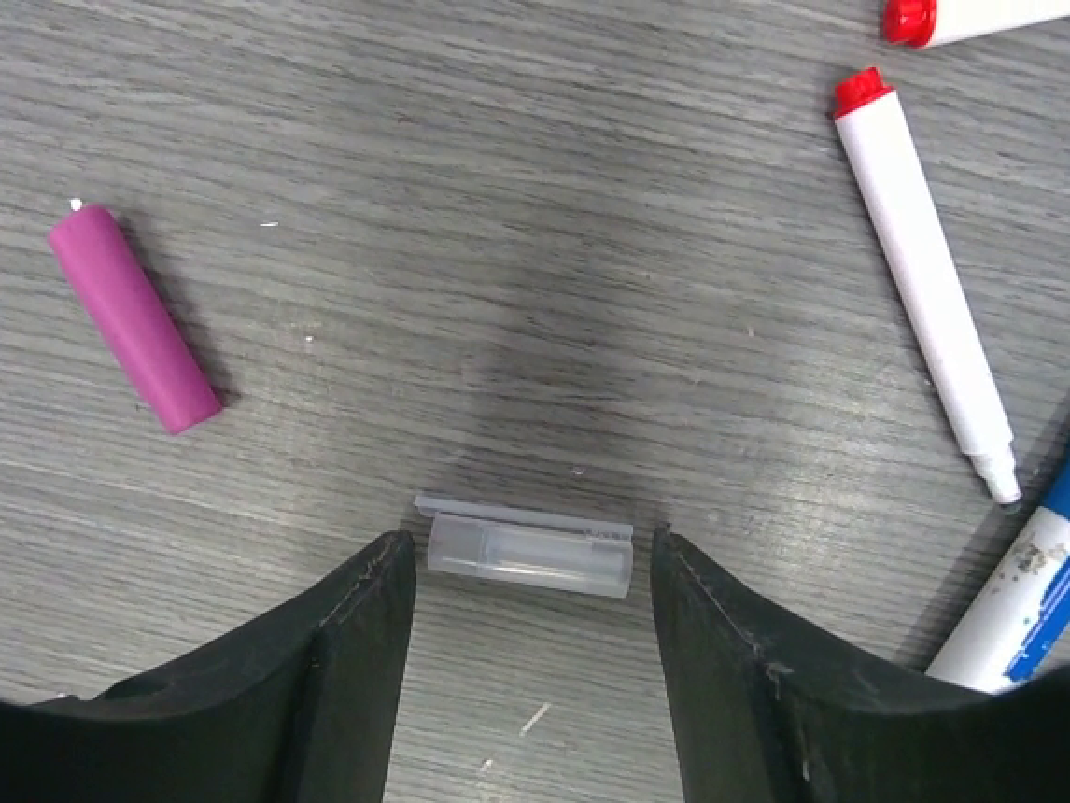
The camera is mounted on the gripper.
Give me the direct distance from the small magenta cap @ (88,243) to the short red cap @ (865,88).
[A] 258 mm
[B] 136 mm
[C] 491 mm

[B]

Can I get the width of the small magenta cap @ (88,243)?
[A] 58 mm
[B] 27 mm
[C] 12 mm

[C]

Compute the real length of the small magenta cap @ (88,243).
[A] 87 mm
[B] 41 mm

[B]

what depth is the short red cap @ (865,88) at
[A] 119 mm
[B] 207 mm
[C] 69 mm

[A]

